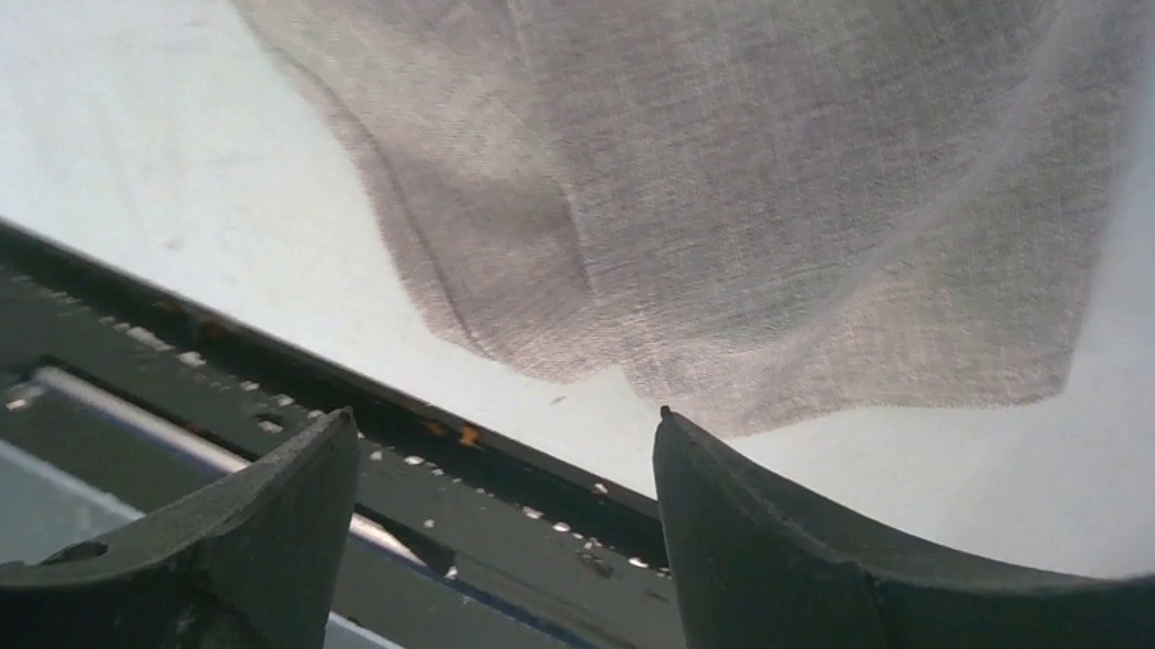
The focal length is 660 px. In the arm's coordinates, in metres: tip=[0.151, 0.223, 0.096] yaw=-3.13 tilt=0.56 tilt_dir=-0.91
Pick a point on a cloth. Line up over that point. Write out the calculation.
Cloth: pixel (747, 190)
Where the gripper would land: (559, 348)
Offset right in the picture ~ 0.044 m
Offset up in the picture ~ 0.045 m
Picture right, in the arm's axes = (cos(yaw), sin(yaw)) = (cos(-3.13), sin(-3.13)) = (-1.000, -0.012)
Picture up, in the arm's axes = (-sin(yaw), cos(yaw)) = (0.012, -1.000)
Move = offset right * picture right + offset up * picture up = 0.044 * (-1.000, -0.012) + 0.045 * (0.012, -1.000) = (-0.043, -0.046) m
Goal = tip + move = (0.151, 0.223) + (-0.043, -0.046) = (0.108, 0.177) m
Length of the move = sqrt((-0.043)**2 + (-0.046)**2) = 0.063 m
Already lined up (within 0.02 m)? 0.063 >= 0.02, so no
